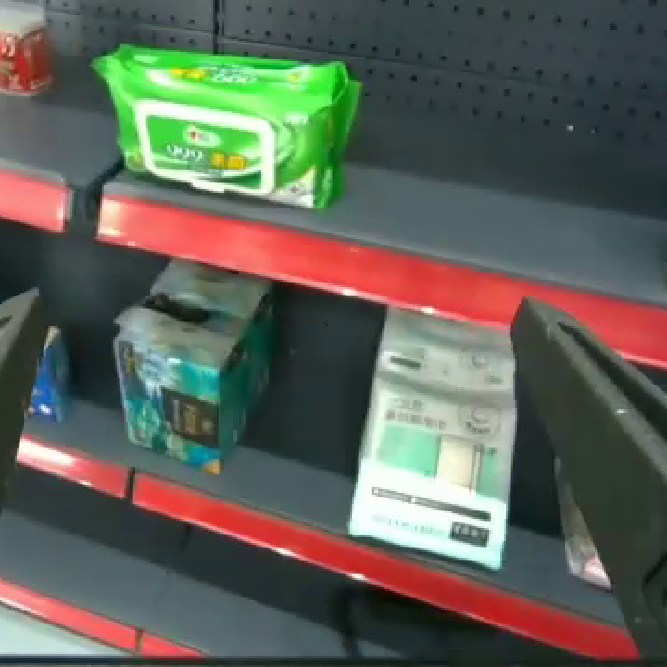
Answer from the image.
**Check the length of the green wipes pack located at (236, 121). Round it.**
18 cm

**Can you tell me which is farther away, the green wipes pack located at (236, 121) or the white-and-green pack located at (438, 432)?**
the white-and-green pack

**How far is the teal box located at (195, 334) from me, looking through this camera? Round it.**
67 cm

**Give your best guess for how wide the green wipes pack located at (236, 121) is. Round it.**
11 cm

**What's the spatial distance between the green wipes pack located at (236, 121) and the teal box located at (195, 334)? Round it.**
27 cm

